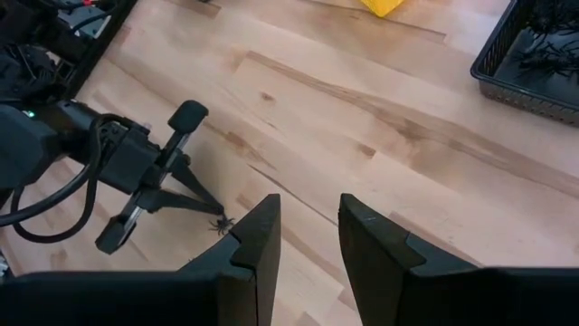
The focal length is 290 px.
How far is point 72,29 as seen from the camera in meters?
0.504

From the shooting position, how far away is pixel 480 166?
0.267m

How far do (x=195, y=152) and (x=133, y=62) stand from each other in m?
0.234

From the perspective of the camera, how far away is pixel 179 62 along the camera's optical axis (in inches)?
17.96

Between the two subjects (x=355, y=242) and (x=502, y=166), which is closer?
(x=355, y=242)

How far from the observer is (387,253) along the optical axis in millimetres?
68

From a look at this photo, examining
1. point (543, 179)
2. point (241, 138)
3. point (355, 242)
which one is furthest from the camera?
point (241, 138)

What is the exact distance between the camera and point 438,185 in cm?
27.6

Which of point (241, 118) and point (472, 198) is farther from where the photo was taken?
point (241, 118)

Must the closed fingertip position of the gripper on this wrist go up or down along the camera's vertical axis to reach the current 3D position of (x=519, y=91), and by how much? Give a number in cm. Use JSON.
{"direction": "up", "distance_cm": 7.5}

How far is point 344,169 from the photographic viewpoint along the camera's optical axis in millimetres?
314

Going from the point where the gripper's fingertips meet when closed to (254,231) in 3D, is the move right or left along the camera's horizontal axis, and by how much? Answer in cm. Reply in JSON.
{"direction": "left", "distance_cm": 1.9}

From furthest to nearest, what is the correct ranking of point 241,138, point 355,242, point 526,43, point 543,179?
point 241,138 → point 526,43 → point 543,179 → point 355,242

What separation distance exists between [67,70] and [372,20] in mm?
538

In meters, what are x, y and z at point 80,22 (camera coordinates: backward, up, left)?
(-0.538, 0.259, 0.381)

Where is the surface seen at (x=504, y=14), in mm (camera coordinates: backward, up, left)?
(-242, 122, -179)

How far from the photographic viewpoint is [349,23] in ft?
1.175

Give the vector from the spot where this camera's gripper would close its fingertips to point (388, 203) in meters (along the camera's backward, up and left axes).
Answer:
(-0.180, -0.021, -0.088)

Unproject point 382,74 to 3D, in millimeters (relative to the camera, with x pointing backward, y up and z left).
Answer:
(-326, 97, -104)

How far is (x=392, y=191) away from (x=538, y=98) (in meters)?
0.136

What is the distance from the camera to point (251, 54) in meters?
0.404

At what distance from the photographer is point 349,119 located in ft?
1.071

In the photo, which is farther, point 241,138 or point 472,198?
point 241,138

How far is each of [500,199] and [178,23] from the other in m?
0.503

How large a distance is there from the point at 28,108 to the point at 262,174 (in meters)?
0.224

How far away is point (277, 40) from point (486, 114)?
0.857 ft

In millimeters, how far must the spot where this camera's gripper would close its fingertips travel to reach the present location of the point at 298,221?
214
